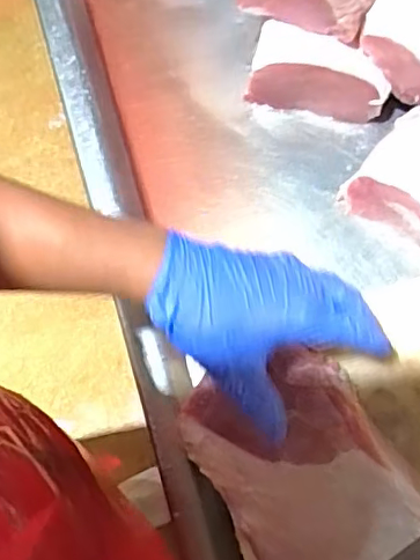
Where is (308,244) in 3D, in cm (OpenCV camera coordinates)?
(8.6, -3.1, 55.8)

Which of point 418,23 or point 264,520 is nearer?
point 264,520

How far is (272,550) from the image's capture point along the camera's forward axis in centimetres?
42.5

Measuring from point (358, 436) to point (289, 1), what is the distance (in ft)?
1.116

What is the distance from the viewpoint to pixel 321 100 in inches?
22.33

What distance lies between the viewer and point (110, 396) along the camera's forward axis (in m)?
1.384

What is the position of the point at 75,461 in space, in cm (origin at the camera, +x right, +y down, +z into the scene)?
(-12.2, 16.5, 60.1)

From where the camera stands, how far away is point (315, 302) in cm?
39.3

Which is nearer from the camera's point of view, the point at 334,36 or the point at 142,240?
the point at 142,240

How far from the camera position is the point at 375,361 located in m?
0.497

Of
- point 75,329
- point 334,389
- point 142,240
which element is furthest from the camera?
point 75,329

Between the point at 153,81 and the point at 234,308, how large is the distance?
0.318 meters

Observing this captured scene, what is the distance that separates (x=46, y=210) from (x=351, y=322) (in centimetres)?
19.5

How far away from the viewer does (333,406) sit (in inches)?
17.27

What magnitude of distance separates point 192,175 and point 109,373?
35.20 inches

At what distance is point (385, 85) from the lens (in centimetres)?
53.5

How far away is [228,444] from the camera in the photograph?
444mm

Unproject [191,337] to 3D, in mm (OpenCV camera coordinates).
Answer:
(-10, 32, 367)

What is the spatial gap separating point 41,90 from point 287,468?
138.2 cm

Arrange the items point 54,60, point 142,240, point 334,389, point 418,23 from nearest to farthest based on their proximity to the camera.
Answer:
point 142,240
point 334,389
point 418,23
point 54,60

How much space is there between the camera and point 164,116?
60.1 centimetres

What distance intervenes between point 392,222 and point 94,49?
1.065 feet

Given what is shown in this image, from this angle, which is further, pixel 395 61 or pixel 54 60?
pixel 54 60
